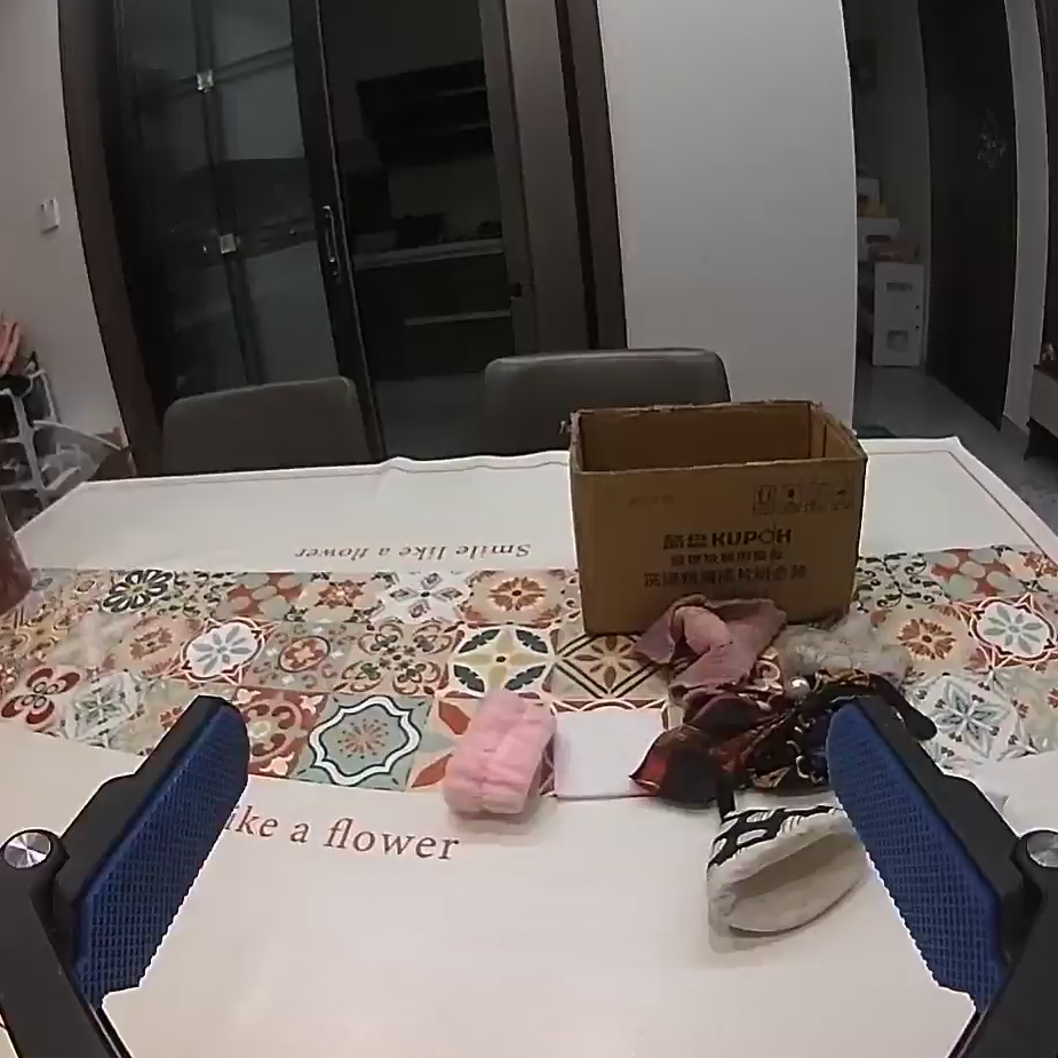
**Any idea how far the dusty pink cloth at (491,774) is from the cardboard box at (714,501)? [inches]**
10 in

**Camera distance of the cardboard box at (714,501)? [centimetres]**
53 cm

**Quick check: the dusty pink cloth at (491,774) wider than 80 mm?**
no

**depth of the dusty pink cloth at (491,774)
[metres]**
0.42 m

